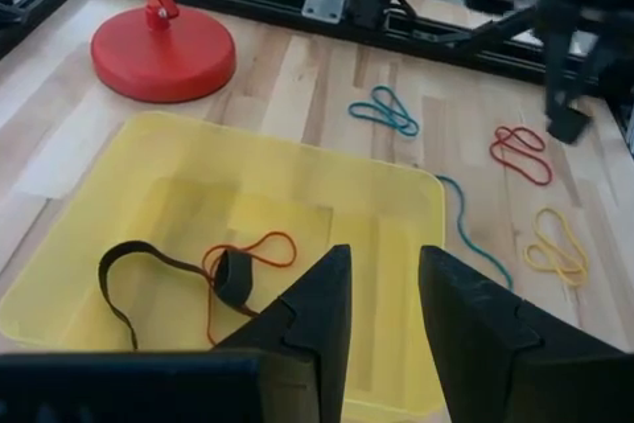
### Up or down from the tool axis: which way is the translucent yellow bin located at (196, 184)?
down

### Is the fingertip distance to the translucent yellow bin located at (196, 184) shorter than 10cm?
no

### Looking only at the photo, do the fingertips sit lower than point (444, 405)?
no

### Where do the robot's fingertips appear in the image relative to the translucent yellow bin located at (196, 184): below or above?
below

